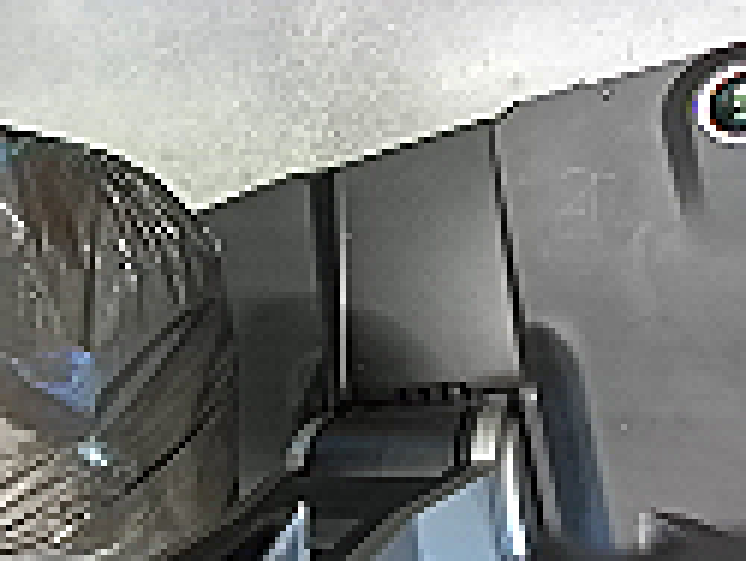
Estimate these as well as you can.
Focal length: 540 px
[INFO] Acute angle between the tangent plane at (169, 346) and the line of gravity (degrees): 6
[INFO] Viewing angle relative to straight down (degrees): 27
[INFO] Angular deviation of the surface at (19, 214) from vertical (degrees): 29
